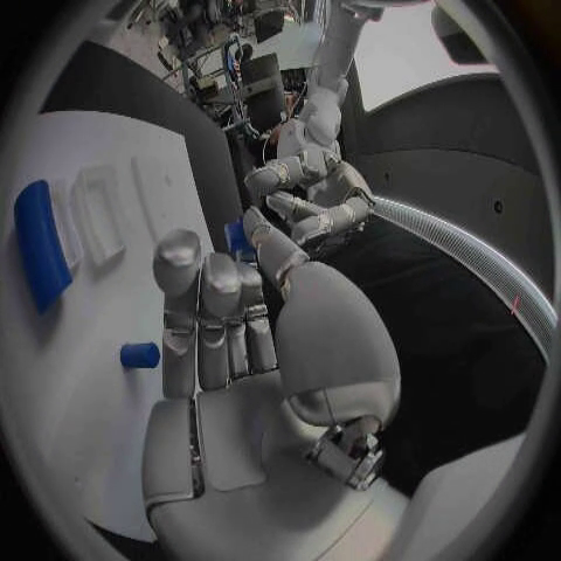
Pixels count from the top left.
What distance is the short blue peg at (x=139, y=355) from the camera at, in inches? roughly 3.6 inches
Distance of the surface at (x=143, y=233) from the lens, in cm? roughly 14.4 centimeters
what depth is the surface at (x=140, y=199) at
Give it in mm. roughly 137 millimeters
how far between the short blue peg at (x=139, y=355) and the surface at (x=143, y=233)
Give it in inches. roughly 4.6 inches
